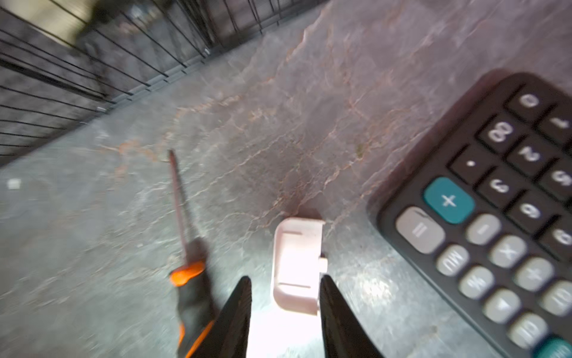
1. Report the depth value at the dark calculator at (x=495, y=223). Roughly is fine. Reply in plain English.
Measured from the camera, the dark calculator at (x=495, y=223) is 10 cm away.
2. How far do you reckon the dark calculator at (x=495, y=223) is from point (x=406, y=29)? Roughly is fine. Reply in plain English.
distance from the dark calculator at (x=495, y=223) to point (x=406, y=29) is roughly 12 cm
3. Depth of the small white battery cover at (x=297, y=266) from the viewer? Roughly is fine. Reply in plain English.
The small white battery cover at (x=297, y=266) has a depth from the camera of 13 cm.
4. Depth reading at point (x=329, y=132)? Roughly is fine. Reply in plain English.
Seen from the camera, point (x=329, y=132) lies at a depth of 13 cm.
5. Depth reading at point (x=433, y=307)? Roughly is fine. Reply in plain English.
Point (x=433, y=307) appears at a camera distance of 13 cm.
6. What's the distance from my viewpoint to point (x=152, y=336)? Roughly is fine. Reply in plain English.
Along the camera's viewing axis, point (x=152, y=336) is 14 cm out.
